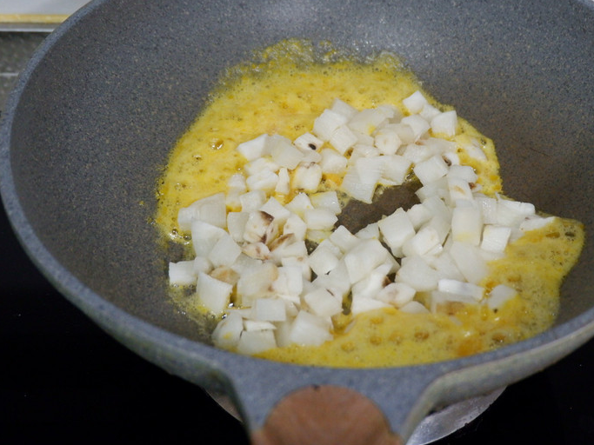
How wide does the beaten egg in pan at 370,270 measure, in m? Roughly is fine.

Approximately 0.20 m.

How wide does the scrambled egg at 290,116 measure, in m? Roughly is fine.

Approximately 0.21 m.

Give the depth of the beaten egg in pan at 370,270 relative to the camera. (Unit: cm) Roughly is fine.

About 42 cm from the camera.

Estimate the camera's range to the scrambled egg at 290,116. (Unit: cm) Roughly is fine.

Estimated at 50 cm.

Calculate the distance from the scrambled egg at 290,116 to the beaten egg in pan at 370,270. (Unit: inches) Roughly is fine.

5 in or so.

